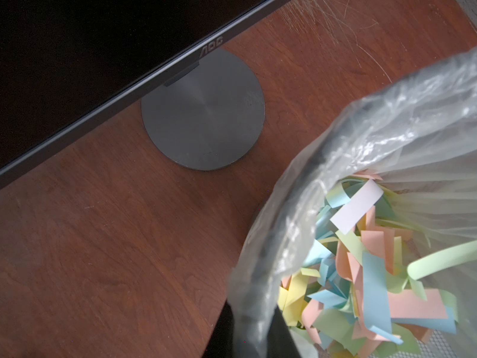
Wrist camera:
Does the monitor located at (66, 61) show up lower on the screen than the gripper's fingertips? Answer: No
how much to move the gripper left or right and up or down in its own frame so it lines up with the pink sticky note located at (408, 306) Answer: 0.121m right, 0.063m down
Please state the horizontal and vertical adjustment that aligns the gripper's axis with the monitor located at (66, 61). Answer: 0.110m left, 0.094m up
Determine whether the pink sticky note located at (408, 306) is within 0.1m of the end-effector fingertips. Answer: No
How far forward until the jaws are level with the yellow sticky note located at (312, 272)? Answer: ~0.066m
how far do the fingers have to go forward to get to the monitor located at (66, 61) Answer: ~0.072m
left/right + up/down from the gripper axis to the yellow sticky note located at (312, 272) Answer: 0.055m right, 0.065m down
